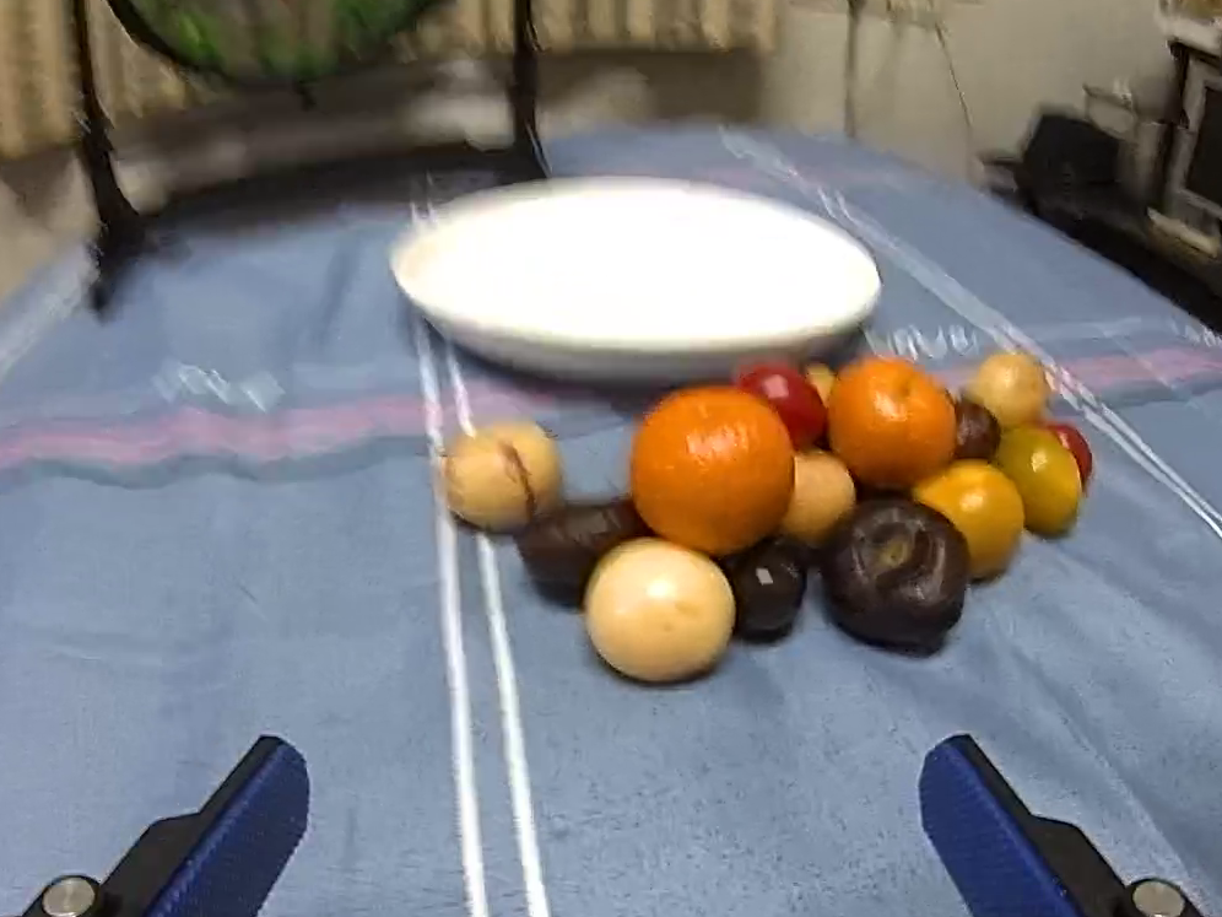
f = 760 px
Considering only width, is the speckled cream fruit at pixel x=655, y=602 too wide to pass between fingers opened to 5.6 cm?
(1) No
(2) Yes
Answer:
1
In comparison with the white oval plate at pixel x=600, y=280, is the round yellow fruit at pixel x=976, y=496 positioned left or right in the photo?
(1) left
(2) right
Answer:
2
For the round yellow fruit at pixel x=976, y=496, the stationary target, which direction must the speckled cream fruit at pixel x=655, y=602 be moved horizontally in the image?
(1) left
(2) right
Answer:
2
Which way, up or down in the image, would the round yellow fruit at pixel x=976, y=496 have to slide to end up at the white oval plate at pixel x=600, y=280?
(1) up
(2) down
Answer:
1
hey, quick one: if someone slid the speckled cream fruit at pixel x=655, y=602 over to the white oval plate at pixel x=600, y=280, would it be getting closer to the camera or farther from it?
(1) farther
(2) closer
Answer:
1
From the speckled cream fruit at pixel x=655, y=602, is the white oval plate at pixel x=600, y=280 down or up in the frame?
(1) up
(2) down
Answer:
1
